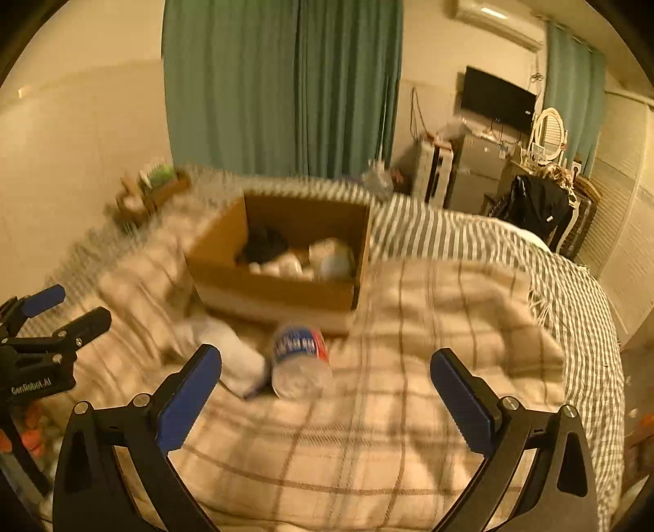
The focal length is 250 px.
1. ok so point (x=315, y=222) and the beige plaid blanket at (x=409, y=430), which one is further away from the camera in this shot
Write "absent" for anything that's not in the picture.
point (x=315, y=222)
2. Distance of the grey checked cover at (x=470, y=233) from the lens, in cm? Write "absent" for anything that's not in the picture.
44.1
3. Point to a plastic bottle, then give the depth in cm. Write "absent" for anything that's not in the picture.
(x=301, y=362), 22.9 centimeters
